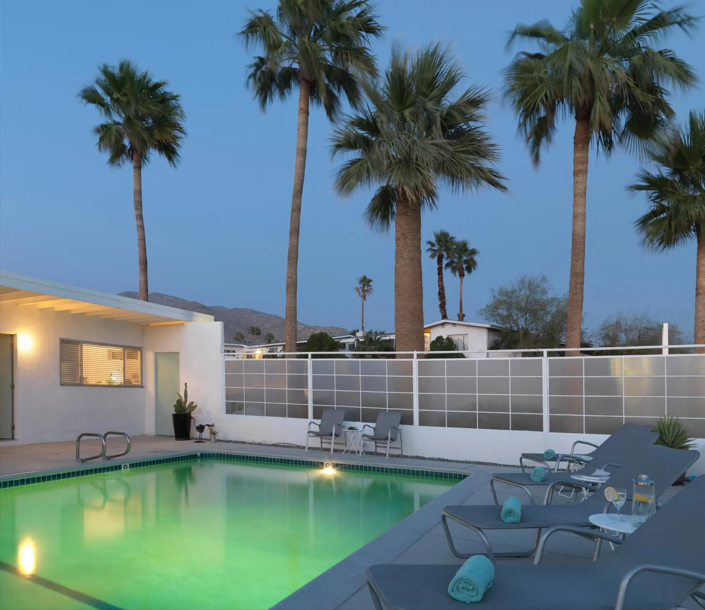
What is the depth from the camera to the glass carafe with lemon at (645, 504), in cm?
339.3
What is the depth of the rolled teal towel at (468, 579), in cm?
246.7
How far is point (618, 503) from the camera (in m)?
3.557
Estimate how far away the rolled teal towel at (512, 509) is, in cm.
383.8
